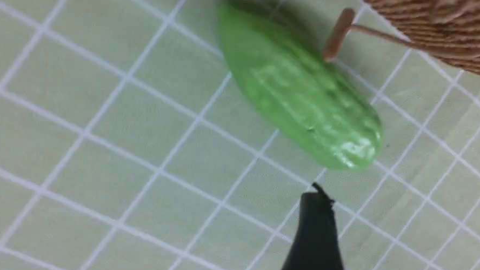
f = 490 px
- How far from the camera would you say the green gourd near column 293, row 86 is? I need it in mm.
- about 239 millimetres
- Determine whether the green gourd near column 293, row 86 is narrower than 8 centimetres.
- yes
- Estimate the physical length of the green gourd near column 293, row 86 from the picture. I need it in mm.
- about 113 millimetres
